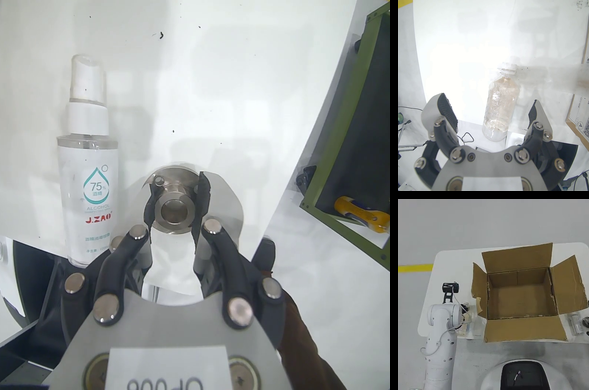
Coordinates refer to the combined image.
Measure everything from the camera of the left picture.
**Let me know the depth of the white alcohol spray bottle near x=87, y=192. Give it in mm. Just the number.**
108

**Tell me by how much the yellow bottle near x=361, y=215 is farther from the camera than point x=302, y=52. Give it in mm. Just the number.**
477

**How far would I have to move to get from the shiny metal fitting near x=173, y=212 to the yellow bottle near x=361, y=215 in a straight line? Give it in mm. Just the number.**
727

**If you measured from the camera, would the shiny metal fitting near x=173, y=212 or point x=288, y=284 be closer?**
shiny metal fitting near x=173, y=212

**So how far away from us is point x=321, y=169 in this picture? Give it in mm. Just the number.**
642

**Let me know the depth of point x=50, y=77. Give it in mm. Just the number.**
117

